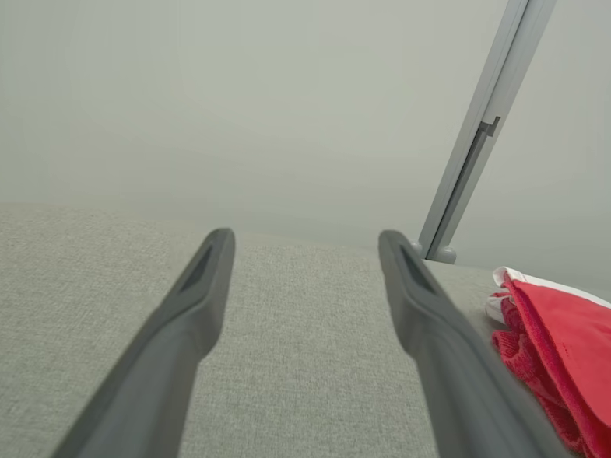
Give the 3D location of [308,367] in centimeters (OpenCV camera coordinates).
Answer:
(0.2, 9.7, 27.0)

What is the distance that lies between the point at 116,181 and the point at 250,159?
0.262 metres

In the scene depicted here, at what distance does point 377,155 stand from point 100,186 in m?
0.527

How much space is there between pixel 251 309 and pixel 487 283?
280 mm

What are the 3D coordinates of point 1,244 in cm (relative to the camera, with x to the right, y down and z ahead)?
(-27.7, 1.4, 34.9)

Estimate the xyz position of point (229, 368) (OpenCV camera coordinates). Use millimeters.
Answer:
(-51, 93, 259)

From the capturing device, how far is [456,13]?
56.7 centimetres

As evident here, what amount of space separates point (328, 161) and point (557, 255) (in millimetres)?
520

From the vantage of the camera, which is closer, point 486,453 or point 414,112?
point 486,453

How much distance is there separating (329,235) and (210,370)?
0.521m

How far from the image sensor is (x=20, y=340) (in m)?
0.254

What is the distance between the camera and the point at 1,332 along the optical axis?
10.07 inches

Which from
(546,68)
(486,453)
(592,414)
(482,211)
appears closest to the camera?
(486,453)

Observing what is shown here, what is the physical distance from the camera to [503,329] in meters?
0.345

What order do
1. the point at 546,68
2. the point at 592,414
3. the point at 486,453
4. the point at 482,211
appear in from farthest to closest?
the point at 482,211 > the point at 546,68 > the point at 592,414 > the point at 486,453

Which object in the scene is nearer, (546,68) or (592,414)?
(592,414)

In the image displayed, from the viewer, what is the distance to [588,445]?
217 millimetres

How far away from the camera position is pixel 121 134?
26.83 inches

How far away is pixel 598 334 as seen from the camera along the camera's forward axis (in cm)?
26.9

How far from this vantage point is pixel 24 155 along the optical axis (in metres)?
0.710

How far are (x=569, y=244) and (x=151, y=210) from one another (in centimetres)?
84.2

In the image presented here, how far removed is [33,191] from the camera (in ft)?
2.442

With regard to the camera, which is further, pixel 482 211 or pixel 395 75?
pixel 482 211
